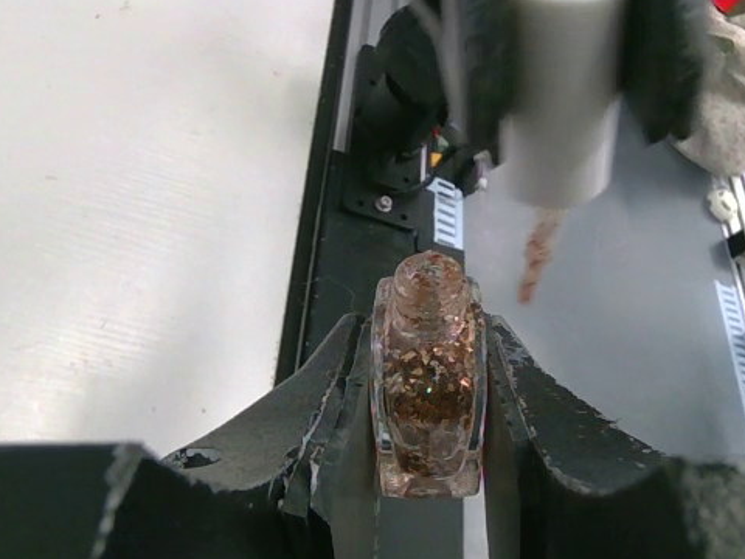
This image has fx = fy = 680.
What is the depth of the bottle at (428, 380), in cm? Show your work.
True span ≈ 4.7 cm
Opposite edges: (428, 252), (428, 496)
Span in pixels = 496 − 252 = 244 px
Distance = focal length × true span / span in pixels = 680 × 4.7 / 244 = 13.1 cm
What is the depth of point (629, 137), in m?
0.822
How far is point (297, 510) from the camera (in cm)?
6.0
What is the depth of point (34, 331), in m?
0.392
